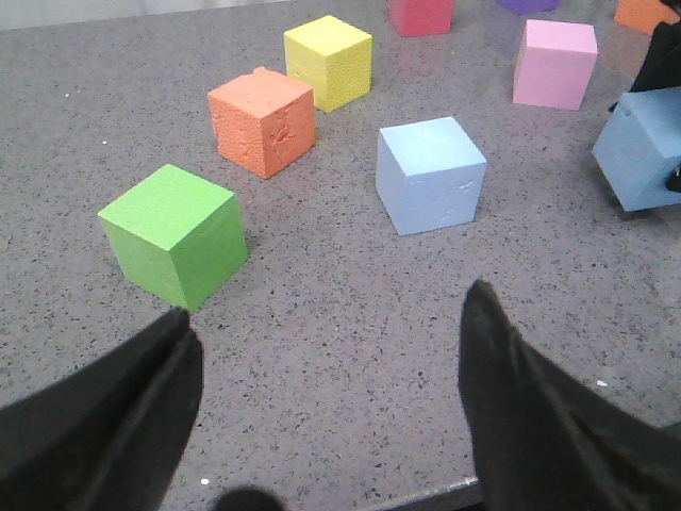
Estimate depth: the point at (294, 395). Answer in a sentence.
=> The picture puts the point at (294, 395) at a depth of 30.0cm.
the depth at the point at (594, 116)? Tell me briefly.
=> The depth of the point at (594, 116) is 49.9cm.
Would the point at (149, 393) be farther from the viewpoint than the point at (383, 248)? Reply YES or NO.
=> NO
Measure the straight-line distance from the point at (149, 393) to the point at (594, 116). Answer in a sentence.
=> A straight line from the point at (149, 393) to the point at (594, 116) would be 51.2cm long.
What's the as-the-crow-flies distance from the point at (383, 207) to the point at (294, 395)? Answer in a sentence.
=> From the point at (383, 207) to the point at (294, 395) it is 17.1cm.
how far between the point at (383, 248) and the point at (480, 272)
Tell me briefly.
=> Straight-line distance, the point at (383, 248) to the point at (480, 272): 7.0cm.
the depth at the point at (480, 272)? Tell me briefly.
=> The point at (480, 272) lies at roughly 36.4cm from the camera.
